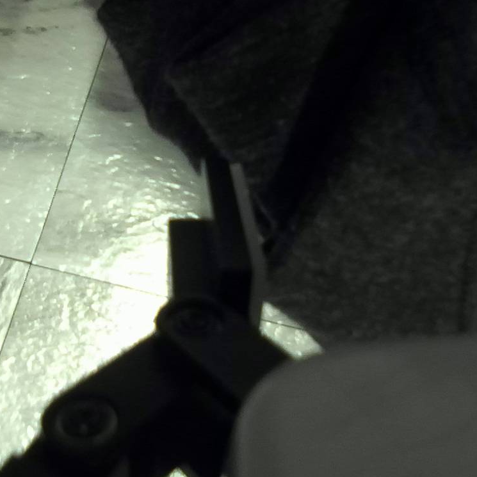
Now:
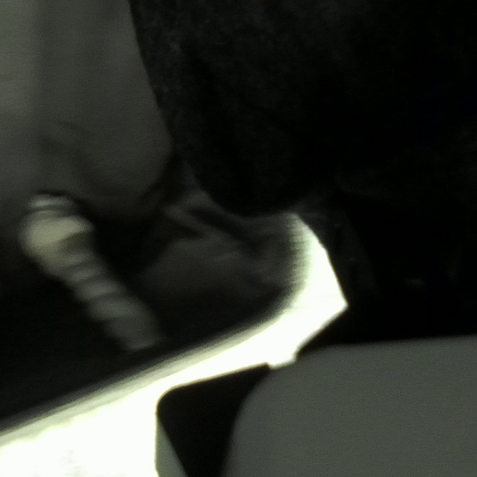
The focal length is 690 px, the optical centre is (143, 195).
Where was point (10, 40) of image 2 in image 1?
out of view
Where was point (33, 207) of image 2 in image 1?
out of view
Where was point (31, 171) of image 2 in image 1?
out of view
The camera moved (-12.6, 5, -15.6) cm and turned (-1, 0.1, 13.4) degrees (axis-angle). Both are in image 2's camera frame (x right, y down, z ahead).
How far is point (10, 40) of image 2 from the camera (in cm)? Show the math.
Same point in image 1: out of view, so can't triangulate
Depth by eye ≈ 30.7 cm
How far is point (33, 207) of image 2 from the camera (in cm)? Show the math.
Same point in image 1: out of view, so can't triangulate
Depth by eye ≈ 32.0 cm
